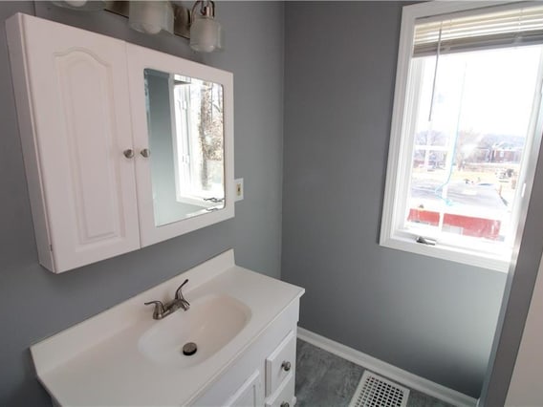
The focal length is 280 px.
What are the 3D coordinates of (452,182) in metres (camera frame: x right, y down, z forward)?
(0.99, -0.12, 1.53)

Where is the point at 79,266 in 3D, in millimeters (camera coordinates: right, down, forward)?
(-552, 180, 786)

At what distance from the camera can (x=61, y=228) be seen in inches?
29.1

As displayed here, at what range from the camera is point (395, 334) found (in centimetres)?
175

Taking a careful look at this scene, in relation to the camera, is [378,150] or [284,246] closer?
[378,150]

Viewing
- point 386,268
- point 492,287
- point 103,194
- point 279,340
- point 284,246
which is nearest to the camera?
point 103,194

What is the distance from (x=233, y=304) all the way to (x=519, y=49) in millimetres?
1738

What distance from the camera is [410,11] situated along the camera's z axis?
141cm

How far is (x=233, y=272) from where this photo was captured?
1494mm

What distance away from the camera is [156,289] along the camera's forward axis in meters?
1.16

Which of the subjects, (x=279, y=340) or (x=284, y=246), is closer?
(x=279, y=340)

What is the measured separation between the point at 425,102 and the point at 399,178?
426 millimetres

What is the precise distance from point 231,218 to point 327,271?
84 centimetres

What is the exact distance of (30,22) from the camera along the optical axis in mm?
634

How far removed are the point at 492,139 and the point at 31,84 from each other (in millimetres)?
1843

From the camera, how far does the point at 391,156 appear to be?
5.12ft

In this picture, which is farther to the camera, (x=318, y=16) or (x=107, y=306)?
(x=318, y=16)

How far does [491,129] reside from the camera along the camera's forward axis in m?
1.40

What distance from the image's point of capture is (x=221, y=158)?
50.1 inches

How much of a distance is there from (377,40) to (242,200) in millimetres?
1148

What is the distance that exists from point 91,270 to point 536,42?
202cm

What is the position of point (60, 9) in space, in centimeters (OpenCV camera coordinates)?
(-60, -55, 77)

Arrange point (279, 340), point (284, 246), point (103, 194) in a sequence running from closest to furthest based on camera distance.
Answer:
point (103, 194), point (279, 340), point (284, 246)
